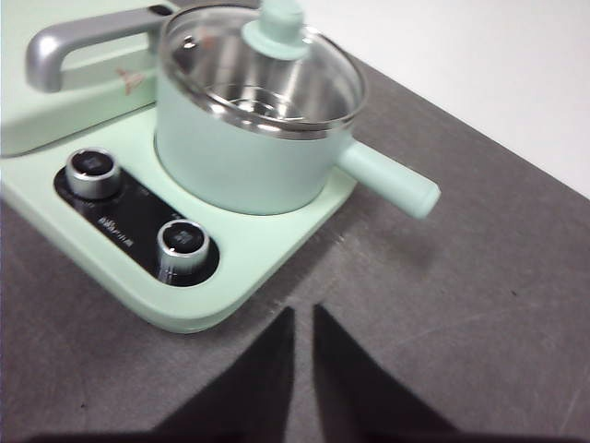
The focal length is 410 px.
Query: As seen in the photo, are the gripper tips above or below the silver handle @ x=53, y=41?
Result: Below.
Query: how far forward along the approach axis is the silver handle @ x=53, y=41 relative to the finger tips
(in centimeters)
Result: About 20 centimeters.
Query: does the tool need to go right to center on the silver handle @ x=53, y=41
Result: No.
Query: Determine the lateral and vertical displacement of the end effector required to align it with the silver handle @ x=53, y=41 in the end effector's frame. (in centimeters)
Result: Left: 17 centimeters / up: 8 centimeters.
